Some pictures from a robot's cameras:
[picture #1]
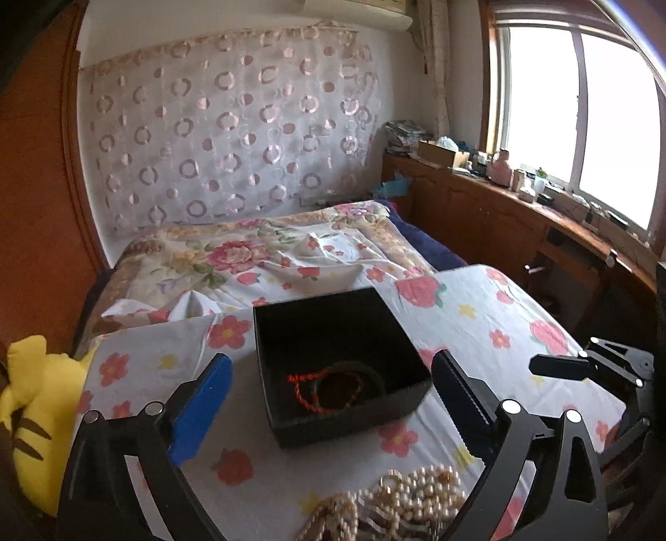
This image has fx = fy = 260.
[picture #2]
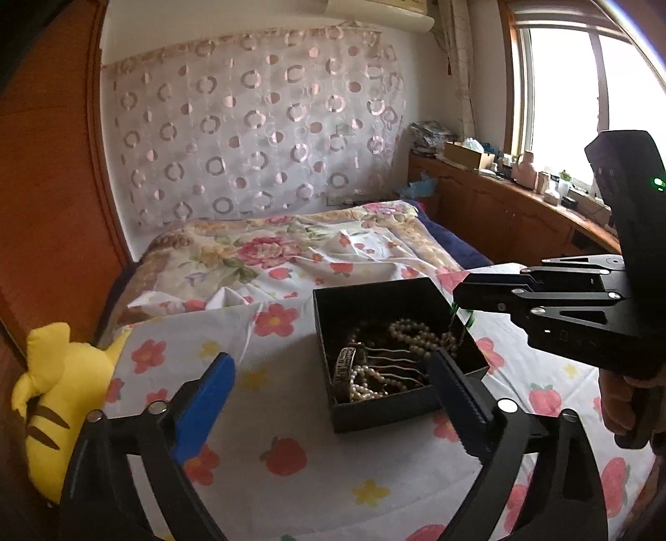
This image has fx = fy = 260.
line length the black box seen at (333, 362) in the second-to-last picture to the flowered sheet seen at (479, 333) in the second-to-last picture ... 193 mm
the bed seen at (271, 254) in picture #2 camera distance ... 972 mm
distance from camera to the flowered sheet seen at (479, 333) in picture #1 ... 290 mm
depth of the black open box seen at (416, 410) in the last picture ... 183 mm
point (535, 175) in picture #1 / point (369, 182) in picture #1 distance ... 1374 mm
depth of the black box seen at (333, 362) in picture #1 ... 253 mm
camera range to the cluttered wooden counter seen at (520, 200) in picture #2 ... 1088 mm
